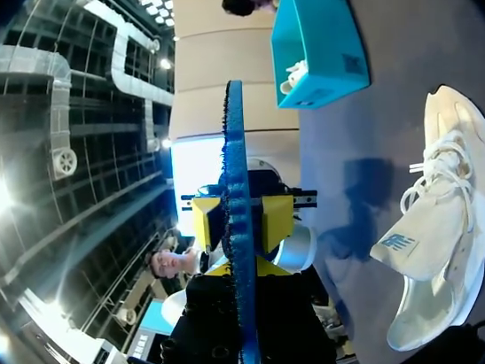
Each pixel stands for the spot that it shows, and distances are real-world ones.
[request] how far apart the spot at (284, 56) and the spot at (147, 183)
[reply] 699.8cm
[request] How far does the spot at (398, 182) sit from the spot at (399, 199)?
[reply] 2.9cm
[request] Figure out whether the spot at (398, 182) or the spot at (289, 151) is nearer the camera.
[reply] The spot at (398, 182)
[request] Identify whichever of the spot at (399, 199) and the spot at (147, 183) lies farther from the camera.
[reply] The spot at (147, 183)
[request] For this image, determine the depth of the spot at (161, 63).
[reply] 540.4cm
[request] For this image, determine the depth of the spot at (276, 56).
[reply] 58.5cm
